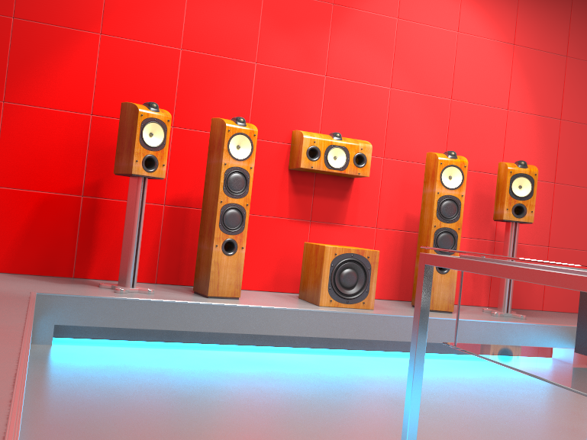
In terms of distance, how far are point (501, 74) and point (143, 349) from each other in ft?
11.0

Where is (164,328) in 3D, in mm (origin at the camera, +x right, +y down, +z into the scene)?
(-667, 560, 3500)

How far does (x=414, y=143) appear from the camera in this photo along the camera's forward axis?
4.87 metres

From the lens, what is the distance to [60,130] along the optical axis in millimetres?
4042

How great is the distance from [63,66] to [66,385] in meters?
2.17

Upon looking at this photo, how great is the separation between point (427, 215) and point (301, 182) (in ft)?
2.83

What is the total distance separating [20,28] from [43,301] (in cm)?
171

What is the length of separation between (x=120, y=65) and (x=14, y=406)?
9.99 ft

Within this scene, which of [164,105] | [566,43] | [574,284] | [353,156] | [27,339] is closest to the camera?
[574,284]

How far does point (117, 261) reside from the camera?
4178mm

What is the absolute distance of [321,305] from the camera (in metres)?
3.99

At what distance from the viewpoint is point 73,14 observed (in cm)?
405

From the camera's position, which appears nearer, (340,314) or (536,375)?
(536,375)

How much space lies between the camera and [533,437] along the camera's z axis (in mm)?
2601

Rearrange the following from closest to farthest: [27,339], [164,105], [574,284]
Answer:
[574,284], [27,339], [164,105]

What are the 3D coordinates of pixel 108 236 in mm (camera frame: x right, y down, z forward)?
(-1142, 99, 4154)

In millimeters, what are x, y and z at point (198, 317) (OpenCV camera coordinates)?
(-498, 513, 3560)

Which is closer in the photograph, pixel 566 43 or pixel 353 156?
pixel 353 156

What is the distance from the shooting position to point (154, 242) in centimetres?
425

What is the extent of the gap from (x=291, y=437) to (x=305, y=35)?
9.92 feet

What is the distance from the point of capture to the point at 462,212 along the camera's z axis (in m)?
4.39

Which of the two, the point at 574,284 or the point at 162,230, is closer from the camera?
the point at 574,284

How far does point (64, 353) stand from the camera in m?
3.16
